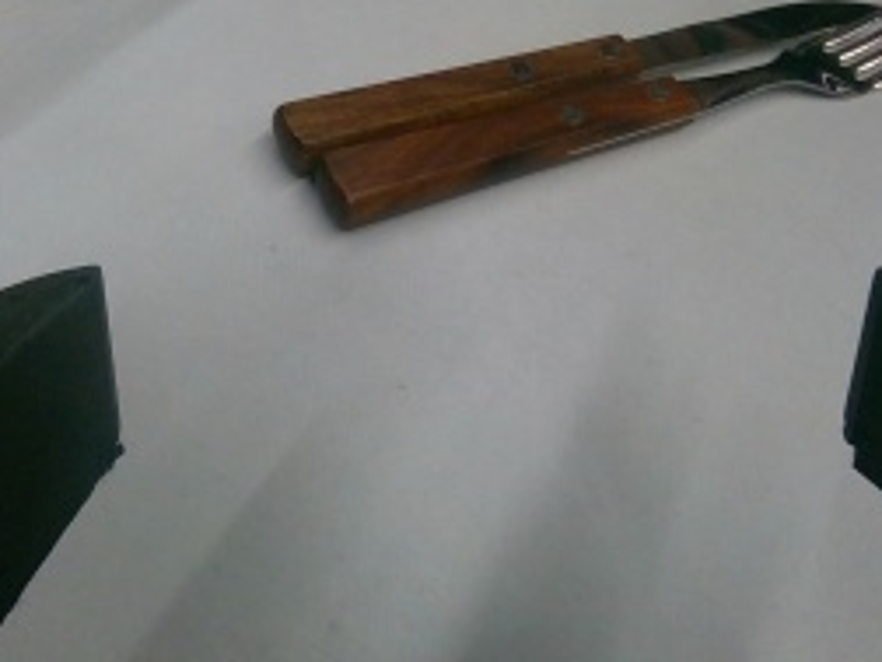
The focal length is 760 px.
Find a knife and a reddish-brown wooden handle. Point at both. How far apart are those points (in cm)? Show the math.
Knife: at (323, 124), depth ≈ 16.4 cm
Reddish-brown wooden handle: at (386, 176), depth ≈ 15.9 cm
Difference across the image ≈ 1.8 cm
Depth difference = 16.4 - 15.9 = 0.5 cm
Straight-line distance = √(difference across the image² + depth difference²) = √(1.8² + 0.5²) = 1.9 cm
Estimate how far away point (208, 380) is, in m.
0.136
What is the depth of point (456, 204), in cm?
17.1
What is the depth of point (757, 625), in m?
0.123
